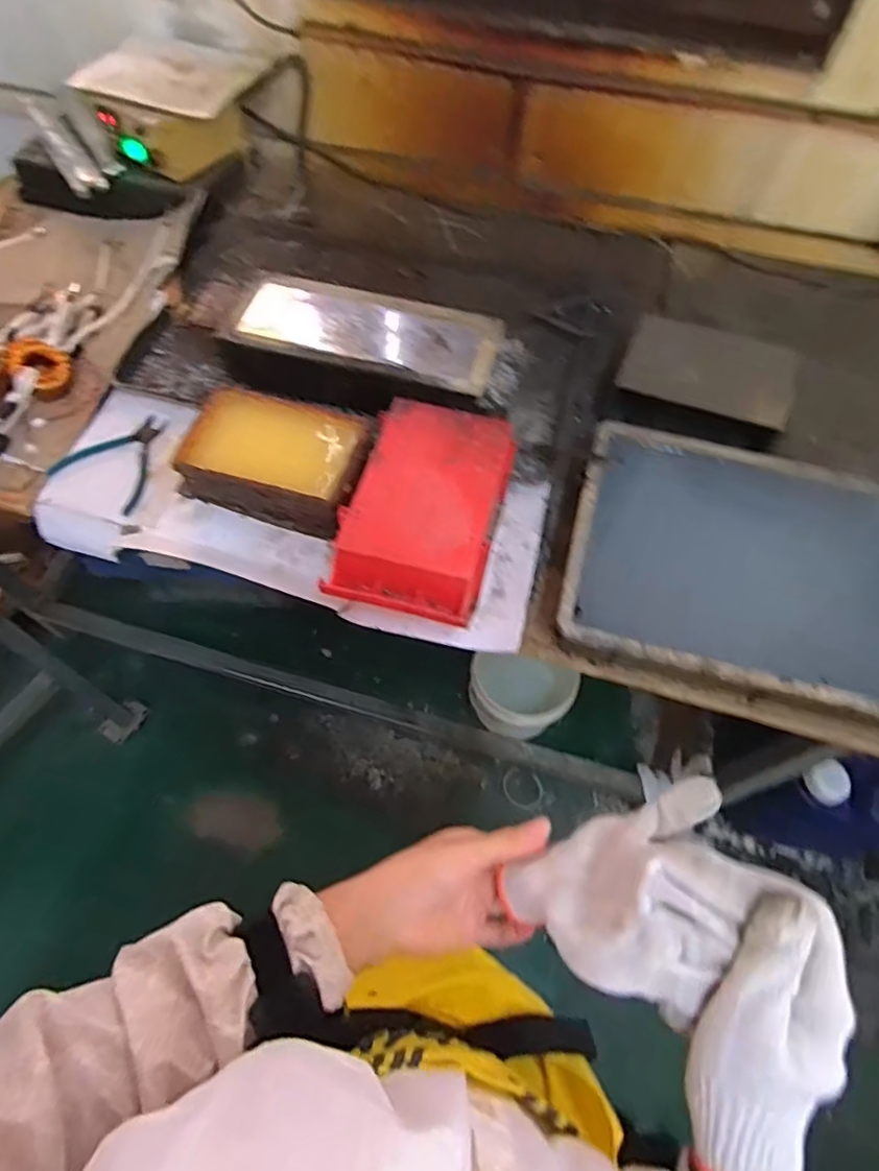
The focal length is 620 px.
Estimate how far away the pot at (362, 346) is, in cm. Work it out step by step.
Edge pixels: (229, 323), (489, 377)
Real size across the view ~ 34.7 cm
Apparent size = sqrt((489 - 229)**2 + (377 - 323)**2) = 266 px
Depth = focal length * real size / apparent size = 620 * 34.7 / 266 = 80.9 cm
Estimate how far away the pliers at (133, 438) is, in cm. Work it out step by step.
Edge pixels: (165, 424), (121, 510)
Real size across the view ~ 12.2 cm
Apparent size = sqrt((165 - 121)**2 + (510 - 424)**2) = 97 px
Depth = focal length * real size / apparent size = 620 * 12.2 / 97 = 78.0 cm
